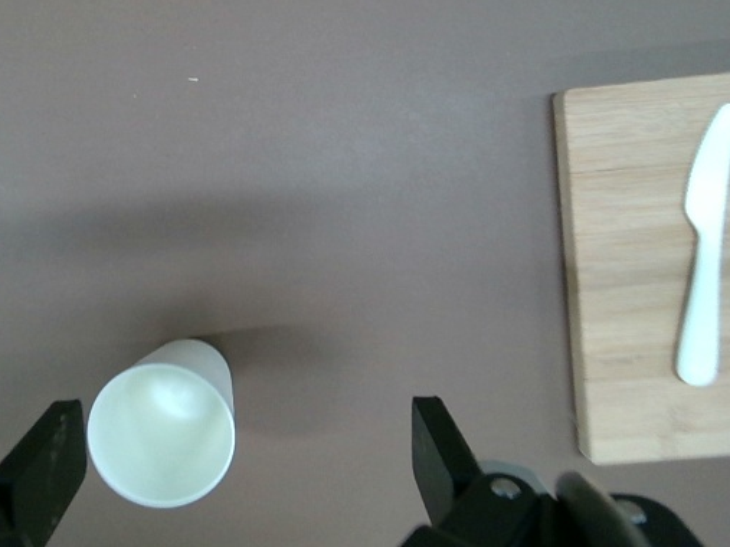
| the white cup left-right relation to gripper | left |
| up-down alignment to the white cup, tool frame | 9.6 cm down |
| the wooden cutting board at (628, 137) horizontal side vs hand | right |
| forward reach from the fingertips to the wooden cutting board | 18.4 cm |
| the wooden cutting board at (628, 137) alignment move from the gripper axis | 22.4 cm right, 8.0 cm up |
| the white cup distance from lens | 32.6 cm |
